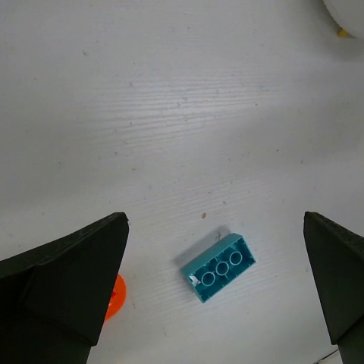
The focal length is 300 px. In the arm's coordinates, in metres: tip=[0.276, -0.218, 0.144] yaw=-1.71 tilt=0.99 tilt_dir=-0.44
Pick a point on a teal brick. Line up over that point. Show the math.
Teal brick: pixel (217, 267)
Where the gripper would land: (159, 208)
Offset right in the image ≈ 0.052 m
Offset up in the image ≈ -0.056 m
Image right, in the arm's axes = (cos(yaw), sin(yaw)) = (cos(-1.71), sin(-1.71)) = (-0.139, -0.990)
Image up, in the arm's axes = (-sin(yaw), cos(yaw)) = (0.990, -0.139)
Move = offset right · image right + offset up · image up = 0.052 · (-0.139, -0.990) + (-0.056) · (0.990, -0.139) = (-0.063, -0.044) m
Goal = tip + move = (0.276, -0.218) + (-0.063, -0.044) = (0.213, -0.262) m
Length of the move = √((-0.063)² + (-0.044)²) = 0.077 m
Lined up before the move (within 0.02 m)? 0.077 ≥ 0.02, so no
